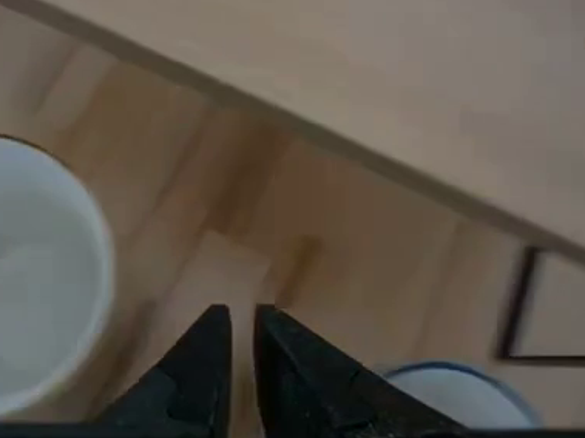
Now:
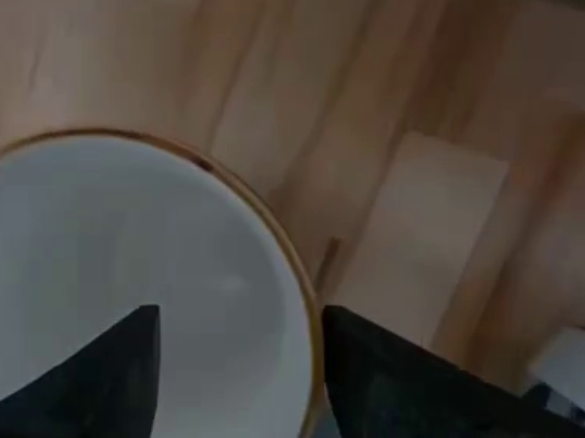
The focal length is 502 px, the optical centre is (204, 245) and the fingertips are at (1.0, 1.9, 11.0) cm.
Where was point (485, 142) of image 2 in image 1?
[256, 245]
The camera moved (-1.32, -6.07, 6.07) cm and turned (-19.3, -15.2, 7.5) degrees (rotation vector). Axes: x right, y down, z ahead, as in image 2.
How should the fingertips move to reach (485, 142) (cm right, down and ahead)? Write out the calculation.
Same point in image 1: (256, 245)
Lens distortion: small
With the camera's turn undone = (256, 245) rotated by (19.3, 15.2, -7.5) degrees = (394, 45)
Disparity in y = 45 − 142 = -97 px
Pixels from centre = 45 − 245 = -200 px
Depth = (focal length × move down − pixels from centre × move ahead) / disparity = (502 × (-6.07) − (-200) × 6.07) / (-97) = (-3047.14 − (-1214)) / (-97) = -1833.14 / (-97) = 18.9 cm
Right of the camera ≈ 10.7 cm
Down from the camera ≈ -4.0 cm
From the fingertips = (right, down, depth) − fingertips = (10.7, -4.0, 18.9) − (1.0, 1.9, 11.0) = (9.7, -5.9, 7.9) cm
If I closed now, would that point be between the fingertips? no
